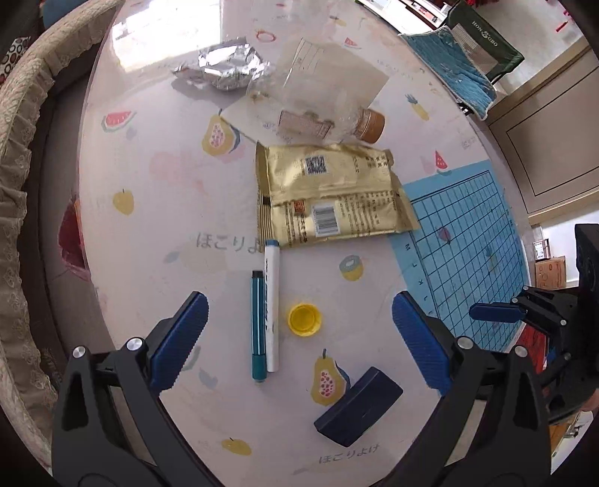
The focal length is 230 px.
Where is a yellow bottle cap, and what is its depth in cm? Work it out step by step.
Location: (305, 318)
Opposite edges: (286, 320), (321, 320)
Apparent size = 321 − 286 = 35 px
True size ≈ 3.2 cm
Distance from the camera = focal length × true size ÷ apparent size = 230 × 3.2 ÷ 35 = 21.0 cm
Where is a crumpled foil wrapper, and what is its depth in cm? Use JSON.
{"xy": [228, 67], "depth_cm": 22.5}
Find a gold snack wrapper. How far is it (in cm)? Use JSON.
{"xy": [330, 195], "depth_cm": 21.8}
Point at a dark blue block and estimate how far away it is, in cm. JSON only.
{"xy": [358, 407], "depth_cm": 17.8}
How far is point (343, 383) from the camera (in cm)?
19.8
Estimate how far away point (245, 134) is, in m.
0.231
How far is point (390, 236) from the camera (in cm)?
24.4
